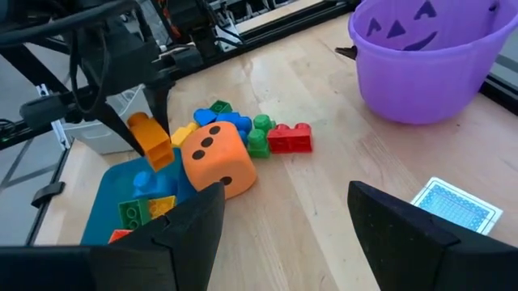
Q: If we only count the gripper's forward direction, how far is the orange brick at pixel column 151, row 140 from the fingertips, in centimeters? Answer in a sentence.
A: The orange brick at pixel column 151, row 140 lies ahead of the gripper tips, along the gripper axis, by 18.7 cm.
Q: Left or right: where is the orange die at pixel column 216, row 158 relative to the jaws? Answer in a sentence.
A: To grasp the orange die at pixel column 216, row 158, the jaws have to slide left.
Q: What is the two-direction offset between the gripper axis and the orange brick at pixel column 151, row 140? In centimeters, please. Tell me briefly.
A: Move the gripper 13.6 cm left and 4.2 cm down.
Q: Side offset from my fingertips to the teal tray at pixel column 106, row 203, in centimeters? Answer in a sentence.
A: The off-center distance of the teal tray at pixel column 106, row 203 from the gripper centerline is 22.4 cm left.
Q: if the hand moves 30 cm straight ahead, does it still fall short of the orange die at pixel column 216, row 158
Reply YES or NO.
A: NO
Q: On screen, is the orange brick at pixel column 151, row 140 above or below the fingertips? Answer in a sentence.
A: The orange brick at pixel column 151, row 140 appears above the fingertips in the image.
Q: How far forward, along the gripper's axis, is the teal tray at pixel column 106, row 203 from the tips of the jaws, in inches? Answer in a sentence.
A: Along the tool axis, the teal tray at pixel column 106, row 203 sits beyond the tool tip by 8.3 in.
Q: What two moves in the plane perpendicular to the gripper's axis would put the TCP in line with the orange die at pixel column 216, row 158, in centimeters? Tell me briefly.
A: Shift 6.4 cm left and 6.9 cm down.
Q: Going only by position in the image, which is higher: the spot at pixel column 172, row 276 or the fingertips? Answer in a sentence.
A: The fingertips are higher in the image.
